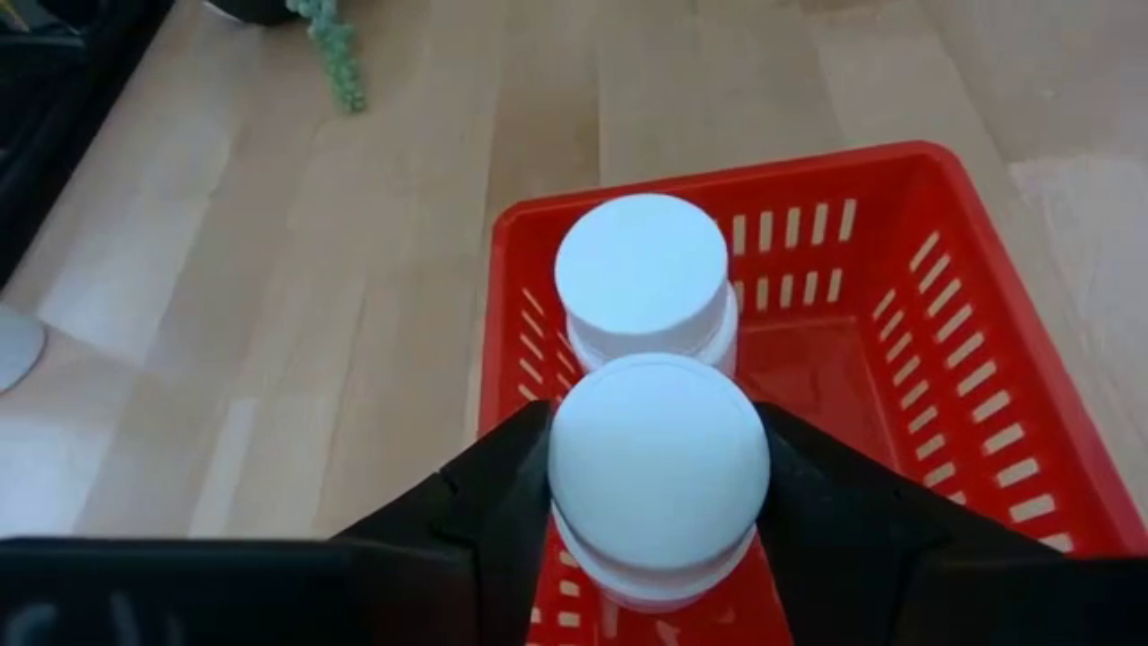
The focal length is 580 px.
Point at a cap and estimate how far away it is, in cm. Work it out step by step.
Location: (659, 451)
Opposite edges: (549, 462), (768, 462)
Apparent span = 768 - 549 = 219 px
Actual span: about 3.4 cm
Distance from the camera = focal length * actual span / apparent span = 580 * 3.4 / 219 = 9.0 cm
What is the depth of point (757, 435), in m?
0.092
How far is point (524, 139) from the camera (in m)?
0.254
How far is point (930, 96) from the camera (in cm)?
22.1
